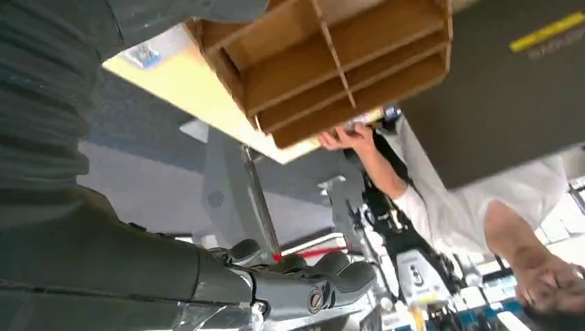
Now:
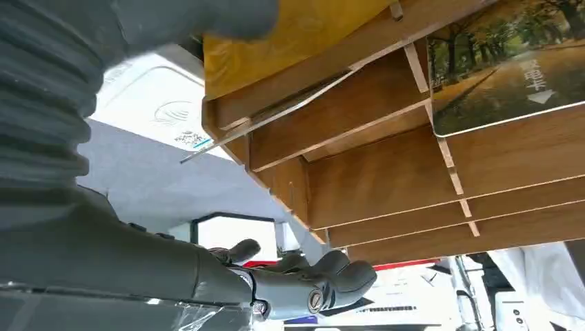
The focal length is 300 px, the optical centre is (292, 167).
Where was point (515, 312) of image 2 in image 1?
[412, 267]
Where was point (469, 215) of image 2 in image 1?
[347, 87]
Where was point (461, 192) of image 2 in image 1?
[339, 63]
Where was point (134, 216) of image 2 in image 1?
hidden
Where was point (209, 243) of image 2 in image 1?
hidden
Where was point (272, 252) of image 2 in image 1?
hidden
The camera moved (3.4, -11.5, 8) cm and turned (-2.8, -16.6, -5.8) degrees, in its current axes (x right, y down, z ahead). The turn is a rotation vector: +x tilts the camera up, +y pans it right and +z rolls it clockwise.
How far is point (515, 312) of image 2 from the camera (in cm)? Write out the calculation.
Match in image 1: (412, 267)
Lens distortion: small
With the camera's turn undone = (412, 267) rotated by (2.8, 16.6, 5.8) degrees = (513, 285)
Parallax in y = 285 − 312 = -27 px
Pixels from centre = 285 − 167 = 118 px
Depth = (focal length × move down − pixels from centre × move ahead) ÷ parallax = (300 × (-11.5) − 118 × 8) ÷ (-27) = (-3450 − 944) ÷ (-27) = -4394 ÷ (-27) = 162.7 cm
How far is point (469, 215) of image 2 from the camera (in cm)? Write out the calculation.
Match in image 1: (347, 87)
Lens distortion: small
With the camera's turn undone = (347, 87) rotated by (2.8, 16.6, 5.8) degrees = (456, 73)
Parallax in y = 73 − 215 = -142 px
Pixels from centre = 73 − 167 = -94 px
Depth = (focal length × move down − pixels from centre × move ahead) ÷ parallax = (300 × (-11.5) − (-94) × 8) ÷ (-142) = (-3450 − (-752)) ÷ (-142) = -2698 ÷ (-142) = 19.0 cm
